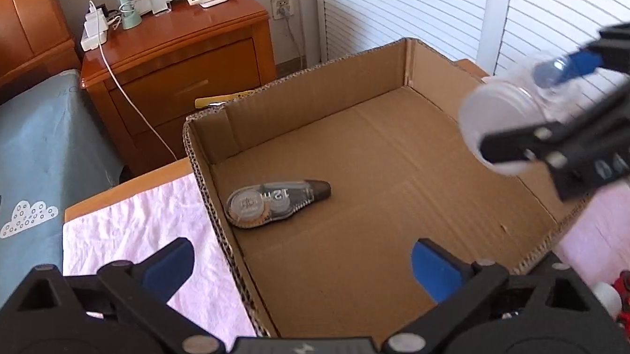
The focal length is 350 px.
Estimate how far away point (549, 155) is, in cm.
12.2
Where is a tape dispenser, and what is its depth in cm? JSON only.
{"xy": [275, 203], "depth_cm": 27.7}
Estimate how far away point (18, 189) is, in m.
0.472
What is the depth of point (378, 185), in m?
0.293
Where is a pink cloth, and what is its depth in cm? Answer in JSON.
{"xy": [139, 219], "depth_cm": 30.8}
